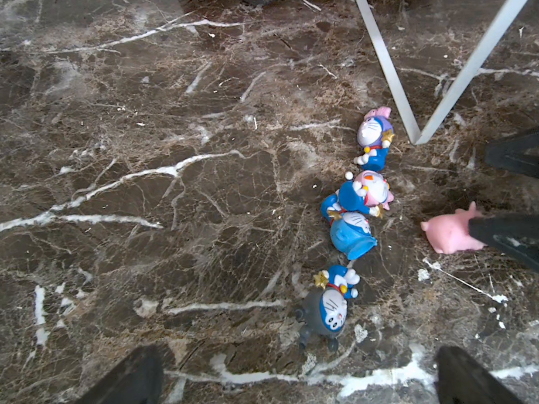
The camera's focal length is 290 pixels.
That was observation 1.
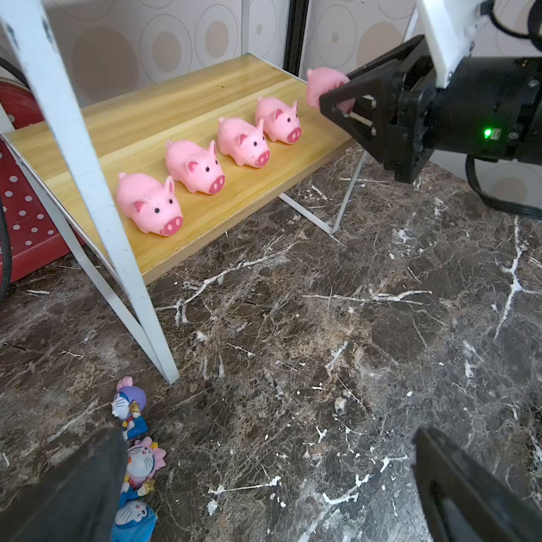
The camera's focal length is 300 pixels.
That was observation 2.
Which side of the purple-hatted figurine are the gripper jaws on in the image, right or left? right
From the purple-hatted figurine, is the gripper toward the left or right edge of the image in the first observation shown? left
